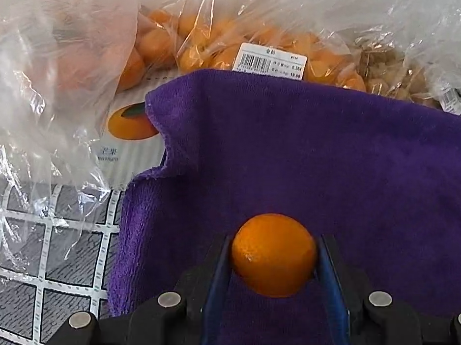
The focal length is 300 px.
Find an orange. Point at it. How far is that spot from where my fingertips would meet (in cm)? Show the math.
Where the fingertips would meet: at (273, 243), depth ≈ 13.1 cm
Orange: at (273, 253), depth ≈ 10.6 cm
Forward = object depth - fingertip depth = 10.6 - 13.1 = -2.5 cm
Right of the fingertips ≈ 0.0 cm
Down from the fingertips ≈ -0.3 cm
Distance = √(forward² + right² + down²) = √((-2.5)² + 0.0² + (-0.3)²) = 2.5 cm
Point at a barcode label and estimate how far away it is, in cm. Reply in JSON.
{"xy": [254, 58], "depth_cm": 23.5}
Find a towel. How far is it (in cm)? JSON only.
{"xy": [432, 200], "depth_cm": 20.7}
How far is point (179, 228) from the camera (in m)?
0.152
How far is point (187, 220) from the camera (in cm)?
16.1
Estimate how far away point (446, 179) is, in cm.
22.3
